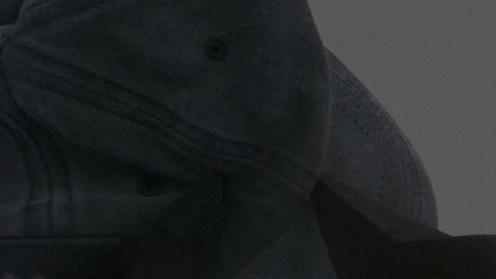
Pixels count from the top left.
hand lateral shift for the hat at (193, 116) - Left: 0.029 m
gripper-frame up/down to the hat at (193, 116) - Up: 0.033 m
